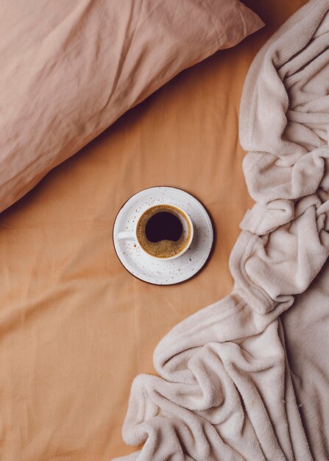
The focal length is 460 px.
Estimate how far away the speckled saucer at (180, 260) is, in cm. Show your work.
Opposite edges: (112, 235), (213, 235)
True size ~ 18.7 cm
Size in pixels = 213 - 112 = 101 px
Distance from the camera = focal length * true size / size in pixels = 460 * 18.7 / 101 = 85.2 cm
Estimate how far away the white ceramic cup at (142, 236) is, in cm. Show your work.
Opposite edges: (116, 235), (193, 234)
True size ~ 13.1 cm
Size in pixels = sqrt((193 - 116)**2 + (235 - 234)**2) = 77 px
Distance from the camera = focal length * true size / size in pixels = 460 * 13.1 / 77 = 78.3 cm
